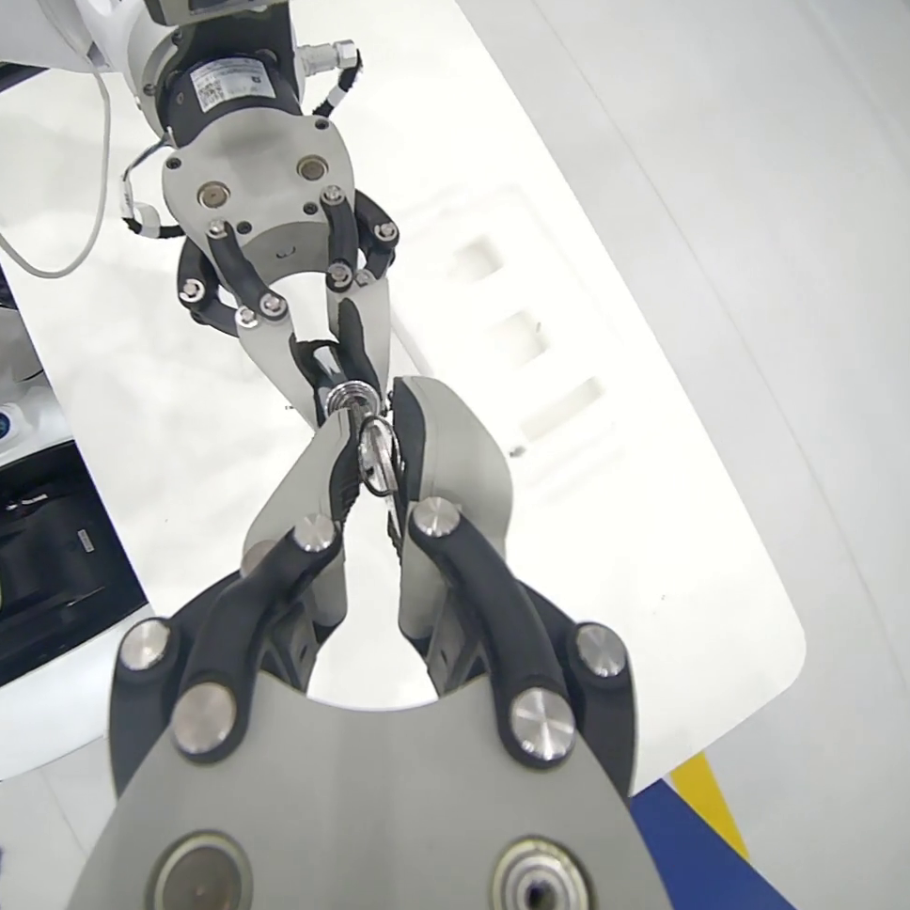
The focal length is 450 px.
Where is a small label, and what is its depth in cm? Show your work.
Location: (228, 83)
Edge pixels: (194, 89), (266, 74)
Size in pixels = sqrt((266 - 194)^2 + (89 - 74)^2) = 74 px
Physical size ≈ 3.0 cm
Distance from the camera = focal length * physical size / size in pixels = 450 * 3.0 / 74 = 18.2 cm
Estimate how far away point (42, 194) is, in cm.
46.6
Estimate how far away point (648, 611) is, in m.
0.46
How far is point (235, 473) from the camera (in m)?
0.45
